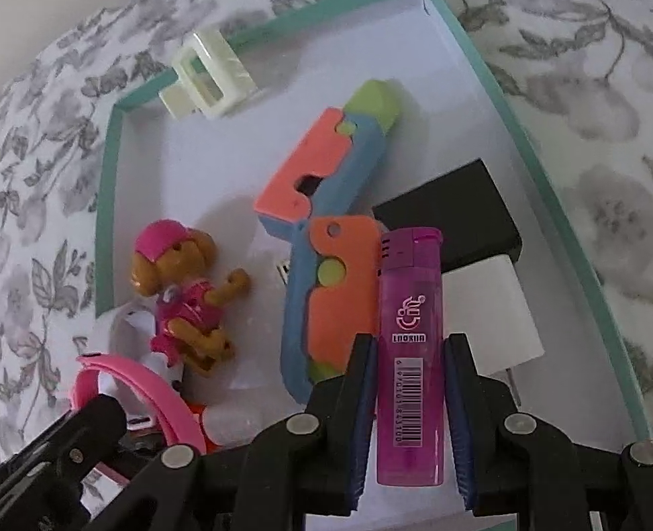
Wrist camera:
estimated 3D distance, the spot at (410, 76) to the spot at (168, 81): 166 mm
the white charger at (489, 315) → the purple lighter at (410, 349) length: 43 mm
true distance the orange-and-blue toy gun at (325, 221) to the black box at (452, 211): 50 mm
z offset the spot at (168, 81) from the purple lighter at (410, 349): 137 mm
camera-to-black box at (452, 211) distance: 154 mm
point-to-point distance the spot at (105, 439)–the spot at (608, 432): 199 mm
the orange-and-blue toy gun at (325, 221) z distance from camera: 157 mm
lens-to-white charger at (489, 315) distance: 141 mm
